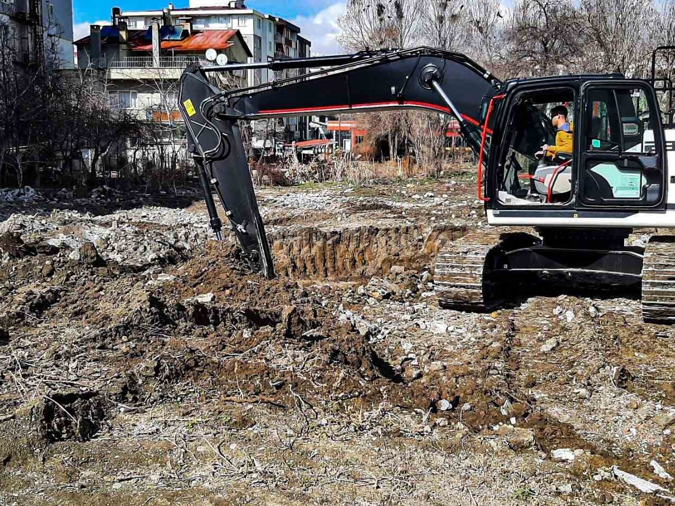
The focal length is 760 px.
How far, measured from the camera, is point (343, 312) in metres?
8.17

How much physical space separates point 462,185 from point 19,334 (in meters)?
15.1

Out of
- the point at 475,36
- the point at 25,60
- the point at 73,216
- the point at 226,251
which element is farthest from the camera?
the point at 475,36

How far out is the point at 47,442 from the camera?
461 centimetres

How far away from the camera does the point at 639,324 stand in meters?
7.44

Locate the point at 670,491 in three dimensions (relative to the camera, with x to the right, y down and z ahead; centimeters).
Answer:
(180, 129, 409)

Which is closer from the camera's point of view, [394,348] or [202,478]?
[202,478]

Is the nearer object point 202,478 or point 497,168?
point 202,478

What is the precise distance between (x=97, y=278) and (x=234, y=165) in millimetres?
2191

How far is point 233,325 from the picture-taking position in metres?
6.98

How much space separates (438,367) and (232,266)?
373cm

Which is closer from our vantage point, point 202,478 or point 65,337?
point 202,478

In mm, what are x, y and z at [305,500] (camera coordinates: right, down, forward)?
(-168, 1293, 3993)

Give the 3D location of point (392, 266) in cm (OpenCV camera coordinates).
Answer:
(77, 19, 1065)

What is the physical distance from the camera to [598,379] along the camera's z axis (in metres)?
5.95

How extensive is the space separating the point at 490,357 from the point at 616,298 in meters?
2.54

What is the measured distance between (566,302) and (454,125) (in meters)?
19.0

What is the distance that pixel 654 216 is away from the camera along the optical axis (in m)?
7.14

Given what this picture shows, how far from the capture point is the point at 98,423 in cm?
495

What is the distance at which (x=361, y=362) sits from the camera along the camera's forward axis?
6.09m

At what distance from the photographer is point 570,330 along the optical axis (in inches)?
287

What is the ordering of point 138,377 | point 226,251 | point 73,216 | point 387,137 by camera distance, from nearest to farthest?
point 138,377, point 226,251, point 73,216, point 387,137

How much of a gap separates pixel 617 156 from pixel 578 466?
3709mm
